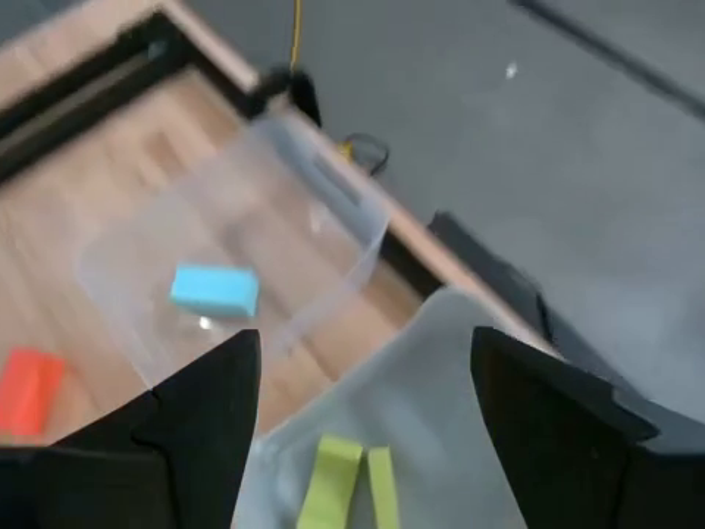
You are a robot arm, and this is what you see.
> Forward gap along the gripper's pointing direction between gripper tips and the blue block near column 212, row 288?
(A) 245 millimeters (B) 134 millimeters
(A) 245 millimeters
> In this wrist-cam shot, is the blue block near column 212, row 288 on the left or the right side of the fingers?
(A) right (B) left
(B) left
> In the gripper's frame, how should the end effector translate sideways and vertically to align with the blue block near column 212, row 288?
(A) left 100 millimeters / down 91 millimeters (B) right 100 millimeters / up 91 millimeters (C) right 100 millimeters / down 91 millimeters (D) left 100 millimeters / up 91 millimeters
(A) left 100 millimeters / down 91 millimeters
